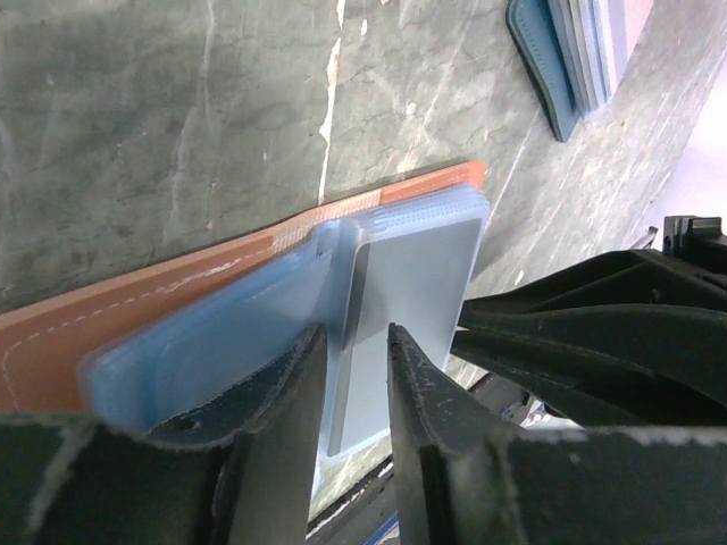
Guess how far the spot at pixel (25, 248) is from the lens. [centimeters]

8.2 centimeters

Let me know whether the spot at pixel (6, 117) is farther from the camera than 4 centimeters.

yes

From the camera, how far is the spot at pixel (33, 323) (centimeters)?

8.7 centimeters

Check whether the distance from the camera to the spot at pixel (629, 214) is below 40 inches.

yes

